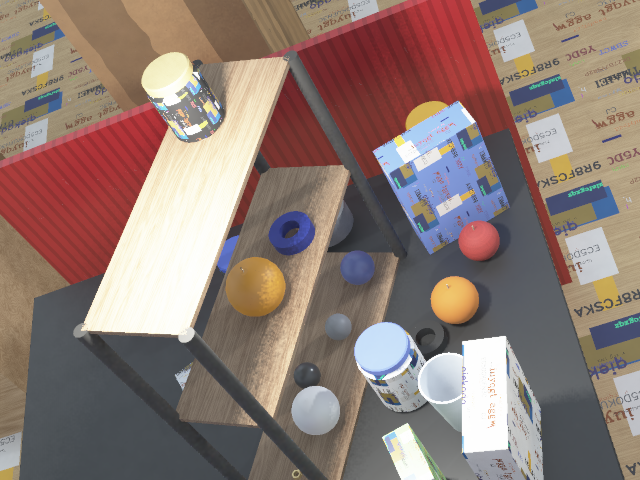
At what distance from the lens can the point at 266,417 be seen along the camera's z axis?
134.4cm

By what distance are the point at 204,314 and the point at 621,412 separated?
92.5 centimetres

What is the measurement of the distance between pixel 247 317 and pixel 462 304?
1.095 ft

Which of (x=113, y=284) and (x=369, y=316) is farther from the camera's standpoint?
(x=369, y=316)

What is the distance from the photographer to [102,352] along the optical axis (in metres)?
1.294

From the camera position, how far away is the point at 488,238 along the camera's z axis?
1.659m

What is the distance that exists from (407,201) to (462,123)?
149mm

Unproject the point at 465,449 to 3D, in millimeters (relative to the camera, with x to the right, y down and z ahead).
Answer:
(177, 255, 1290)

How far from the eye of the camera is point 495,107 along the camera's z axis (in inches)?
78.32

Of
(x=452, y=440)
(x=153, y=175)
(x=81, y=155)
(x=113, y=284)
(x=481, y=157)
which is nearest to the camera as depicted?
(x=113, y=284)

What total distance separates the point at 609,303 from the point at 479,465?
3.773 feet

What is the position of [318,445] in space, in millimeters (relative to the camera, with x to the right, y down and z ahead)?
(-2, 311, 1605)

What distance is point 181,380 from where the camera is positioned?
5.748 feet

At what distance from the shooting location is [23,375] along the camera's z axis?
105.88 inches

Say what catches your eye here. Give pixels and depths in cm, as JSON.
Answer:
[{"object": "box", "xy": [499, 414], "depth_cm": 130.0}]

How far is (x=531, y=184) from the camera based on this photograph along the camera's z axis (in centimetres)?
216.4

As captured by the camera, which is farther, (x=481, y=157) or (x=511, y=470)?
(x=481, y=157)

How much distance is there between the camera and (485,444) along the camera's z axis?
1283mm
